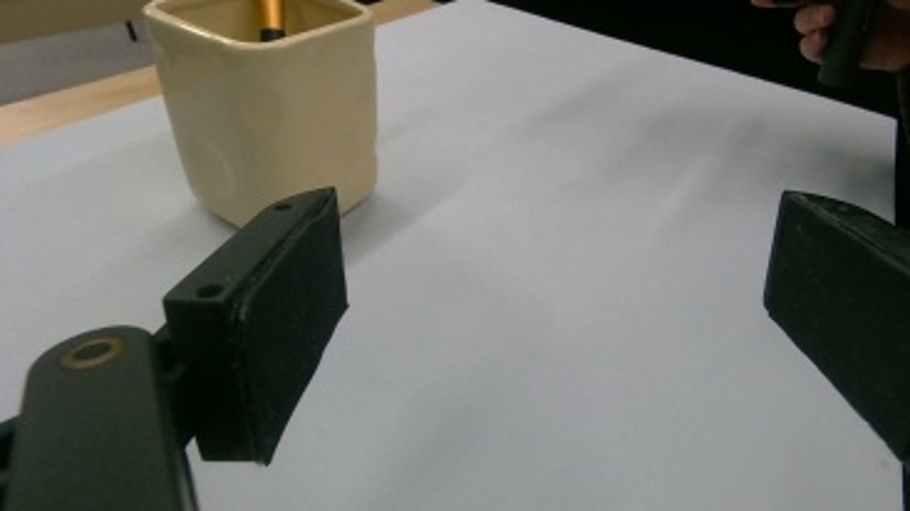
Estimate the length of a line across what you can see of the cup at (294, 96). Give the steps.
Physical size ≈ 9.7 cm
Edges: (170, 111), (375, 87)
Apparent size = √((375 − 170)² + (111 − 87)²) = 206 px
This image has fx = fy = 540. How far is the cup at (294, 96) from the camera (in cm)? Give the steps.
Distance from the camera = focal length × physical size ÷ apparent size = 540 × 9.7 ÷ 206 = 25.4 cm
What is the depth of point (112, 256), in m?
0.27
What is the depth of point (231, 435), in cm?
6.8
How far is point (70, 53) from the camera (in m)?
1.93
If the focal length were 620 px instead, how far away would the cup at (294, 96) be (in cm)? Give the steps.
Distance from the camera = focal length × physical size ÷ apparent size = 620 × 9.7 ÷ 206 = 29.2 cm
